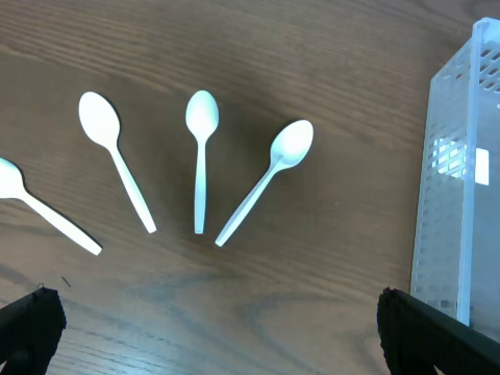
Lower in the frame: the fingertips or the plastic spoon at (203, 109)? the fingertips
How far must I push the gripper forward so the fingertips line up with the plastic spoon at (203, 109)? about 311 mm
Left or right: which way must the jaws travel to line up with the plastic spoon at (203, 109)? left
